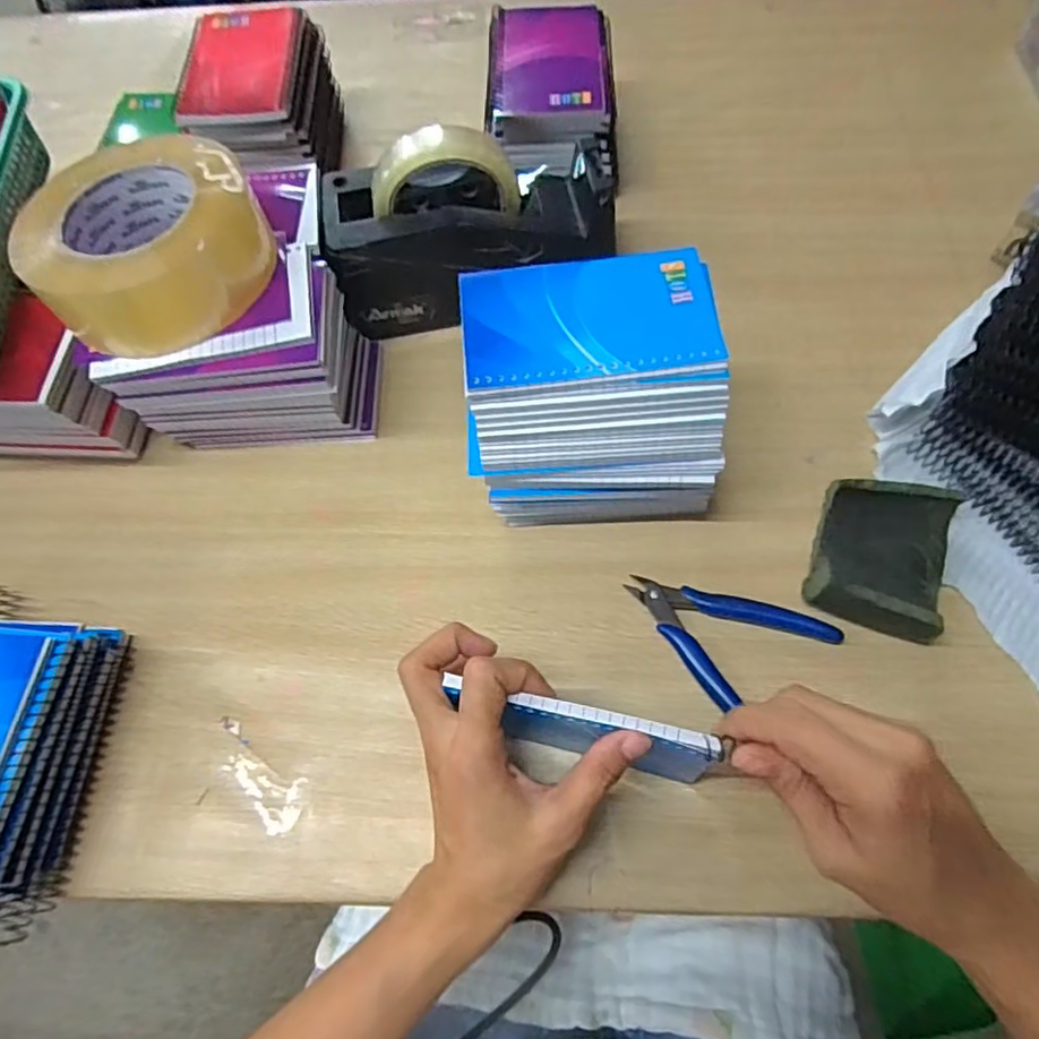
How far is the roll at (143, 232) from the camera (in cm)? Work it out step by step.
Edges: (8, 246), (277, 246)
True span ≈ 15.7 cm
Span in pixels = 277 - 8 = 269 px
Focal length ≈ 680 px
Depth = focal length * true span / span in pixels = 680 * 15.7 / 269 = 39.7 cm
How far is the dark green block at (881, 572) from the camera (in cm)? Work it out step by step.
Edges: (889, 481), (870, 629)
True span ≈ 8.8 cm
Span in pixels = sqrt((889 - 870)^2 + (629 - 481)^2) = 149 px
Depth = focal length * true span / span in pixels = 680 * 8.8 / 149 = 40.2 cm
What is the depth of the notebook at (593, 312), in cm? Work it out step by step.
Edges: (462, 336), (716, 305)
True span ≈ 13.4 cm
Span in pixels = sqrt((716 - 462)^2 + (336 - 305)^2) = 256 px
Depth = focal length * true span / span in pixels = 680 * 13.4 / 256 = 35.6 cm
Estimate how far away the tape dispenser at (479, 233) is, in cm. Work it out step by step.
Edges: (324, 258), (614, 207)
True span ≈ 20.6 cm
Span in pixels = sqrt((614 - 324)^2 + (258 - 207)^2) = 294 px
Depth = focal length * true span / span in pixels = 680 * 20.6 / 294 = 47.6 cm
